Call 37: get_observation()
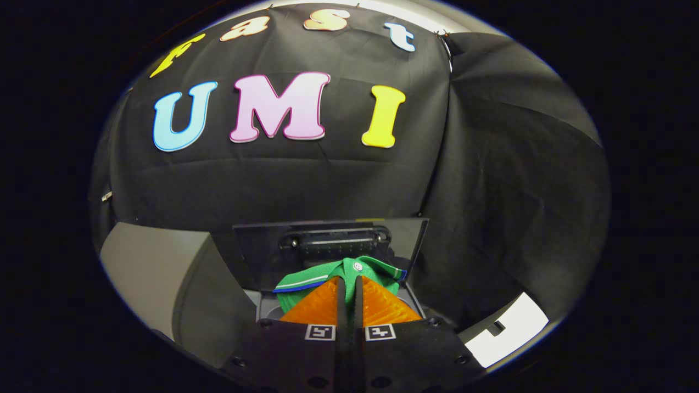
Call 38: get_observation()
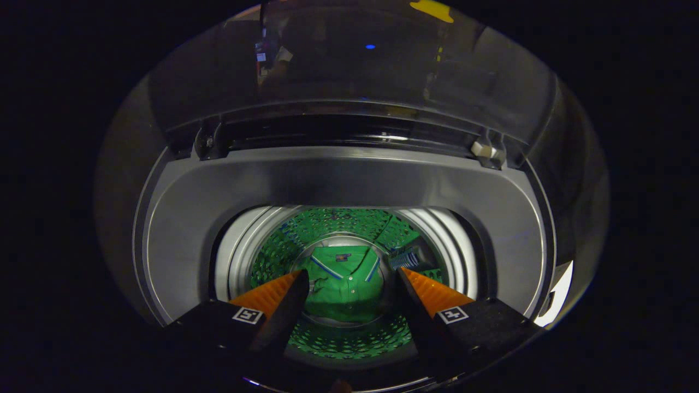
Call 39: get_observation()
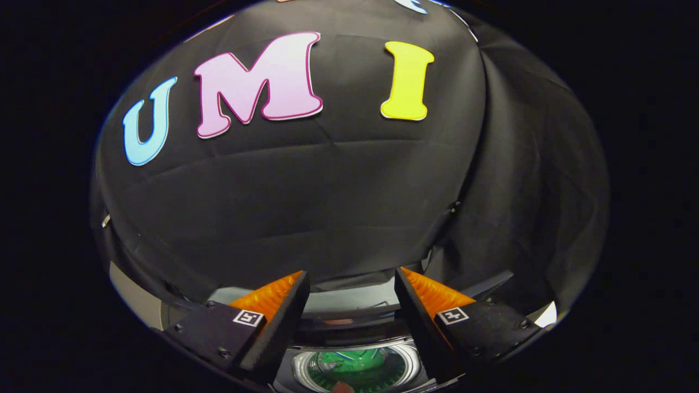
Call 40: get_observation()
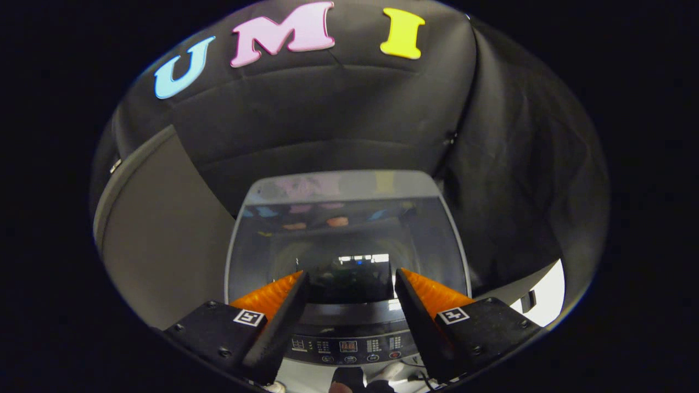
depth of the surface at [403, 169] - 33.4 inches
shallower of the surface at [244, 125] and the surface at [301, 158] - the surface at [244, 125]
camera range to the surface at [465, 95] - 21.4 inches
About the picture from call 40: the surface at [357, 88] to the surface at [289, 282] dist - 26.5 inches
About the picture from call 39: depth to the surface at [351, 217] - 24.1 inches
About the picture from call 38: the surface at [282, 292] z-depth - 4.1 inches
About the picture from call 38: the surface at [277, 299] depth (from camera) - 3.7 inches
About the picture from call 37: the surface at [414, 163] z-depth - 31.3 inches
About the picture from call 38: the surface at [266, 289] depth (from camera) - 4.2 inches
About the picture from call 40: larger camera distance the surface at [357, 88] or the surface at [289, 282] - the surface at [357, 88]
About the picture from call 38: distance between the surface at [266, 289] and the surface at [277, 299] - 0.8 inches
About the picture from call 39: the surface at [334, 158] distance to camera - 19.3 inches
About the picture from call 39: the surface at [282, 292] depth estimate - 4.1 inches
